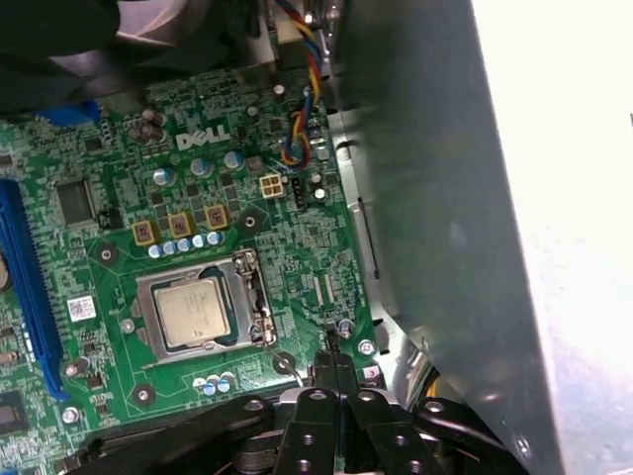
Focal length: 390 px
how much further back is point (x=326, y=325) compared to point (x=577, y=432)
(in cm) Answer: 14.1 cm.
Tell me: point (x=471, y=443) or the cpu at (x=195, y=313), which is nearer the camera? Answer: Pretty sure it's point (x=471, y=443).
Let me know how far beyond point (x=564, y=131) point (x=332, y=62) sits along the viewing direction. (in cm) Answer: I'd say 13.7 cm.
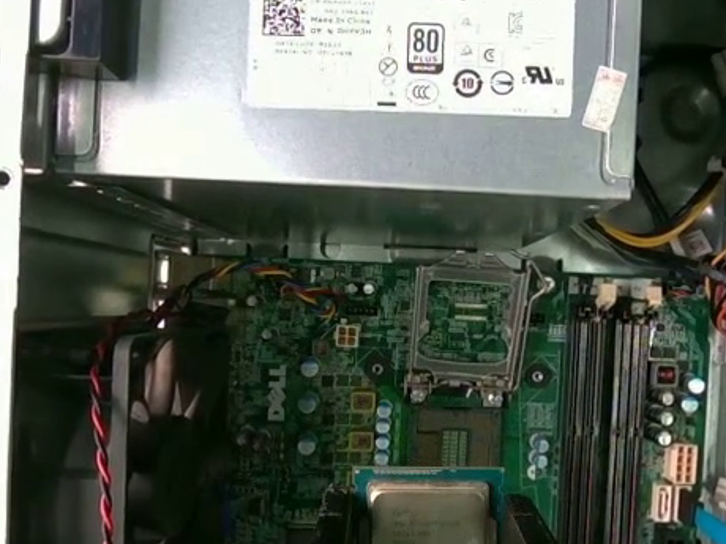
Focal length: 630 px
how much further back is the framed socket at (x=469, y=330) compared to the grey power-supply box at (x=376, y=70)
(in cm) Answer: 13.5 cm.
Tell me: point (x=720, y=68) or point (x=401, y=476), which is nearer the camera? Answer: Pretty sure it's point (x=401, y=476).
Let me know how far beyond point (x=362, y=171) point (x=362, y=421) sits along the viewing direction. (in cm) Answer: I'd say 13.6 cm.
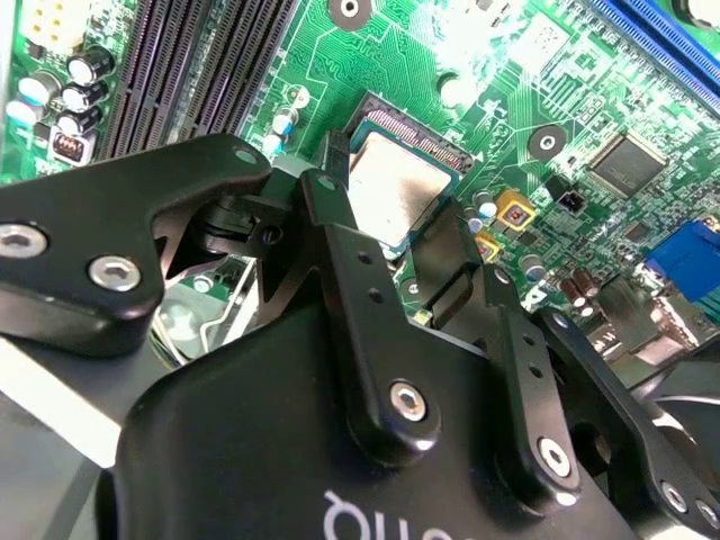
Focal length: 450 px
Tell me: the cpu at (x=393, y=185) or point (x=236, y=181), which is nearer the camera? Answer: Pretty sure it's point (x=236, y=181).
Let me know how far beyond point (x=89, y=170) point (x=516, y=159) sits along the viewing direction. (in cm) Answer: I'd say 7.1 cm.
